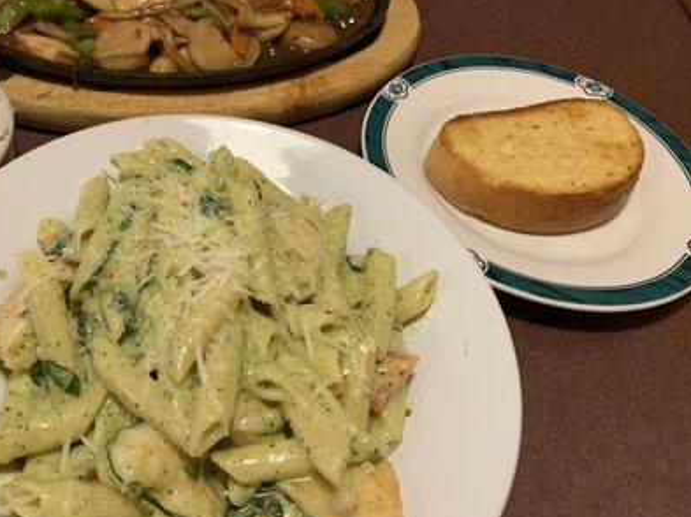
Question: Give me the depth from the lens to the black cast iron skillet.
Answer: 22.7 inches.

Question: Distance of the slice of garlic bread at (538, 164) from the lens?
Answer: 21.3 inches.

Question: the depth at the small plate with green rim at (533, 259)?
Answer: 20.0 inches.

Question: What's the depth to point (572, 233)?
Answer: 20.9 inches.

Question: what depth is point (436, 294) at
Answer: 17.4 inches.

